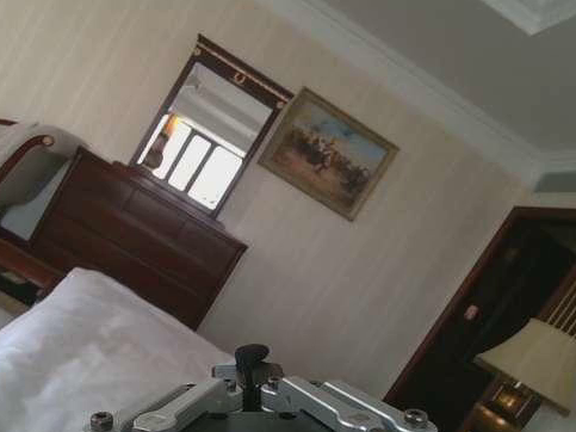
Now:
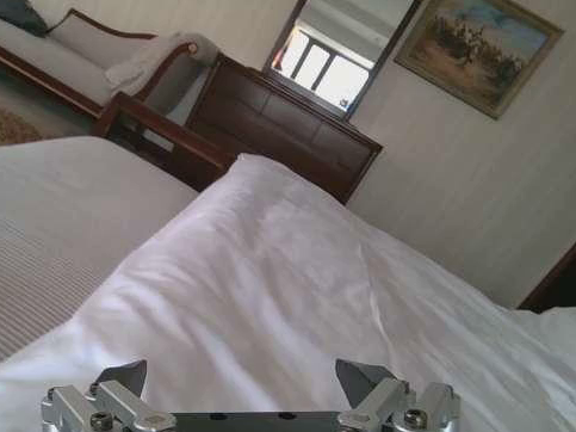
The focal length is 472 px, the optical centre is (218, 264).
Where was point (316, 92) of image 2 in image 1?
[184, 188]
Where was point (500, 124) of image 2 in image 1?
[355, 226]
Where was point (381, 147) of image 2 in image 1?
[246, 247]
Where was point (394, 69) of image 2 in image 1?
[258, 171]
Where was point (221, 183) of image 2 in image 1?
[18, 323]
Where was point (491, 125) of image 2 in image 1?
[347, 227]
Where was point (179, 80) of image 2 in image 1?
[36, 171]
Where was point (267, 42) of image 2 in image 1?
[134, 138]
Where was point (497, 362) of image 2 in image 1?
out of view
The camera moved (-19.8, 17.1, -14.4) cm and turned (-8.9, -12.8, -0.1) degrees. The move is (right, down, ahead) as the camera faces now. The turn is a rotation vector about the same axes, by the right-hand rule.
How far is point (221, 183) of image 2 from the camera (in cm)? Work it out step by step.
Same point in image 1: (18, 323)
Lens distortion: small
With the camera's turn undone = (18, 323) rotated by (8.9, 12.8, 0.1) degrees = (134, 247)
Disparity in x = 134 − 221 = -87 px
Pixels from centre = 134 − 218 = -84 px
Depth = (focal length × move right − pixels from centre × move ahead) ÷ disparity = (472 × (-19.8) − (-84) × (-14.4)) ÷ (-87) = (-9345.6 − 1209.6) ÷ (-87) = -10555.2 ÷ (-87) = 121.3 cm
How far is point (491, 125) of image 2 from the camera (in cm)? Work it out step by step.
Same point in image 1: (347, 227)
Lens distortion: small
With the camera's turn undone = (347, 227) rotated by (8.9, 12.8, 0.1) degrees = (476, 145)
Disparity in y = 145 − 125 = 20 px
Pixels from centre = 145 − 264 = -119 px
Depth = (focal length × move down − pixels from centre × move ahead) ÷ disparity = (472 × 17.1 − (-119) × (-14.4)) ÷ 20 = (8071.2 − 1713.6) ÷ 20 = 6357.6 ÷ 20 = 317.9 cm
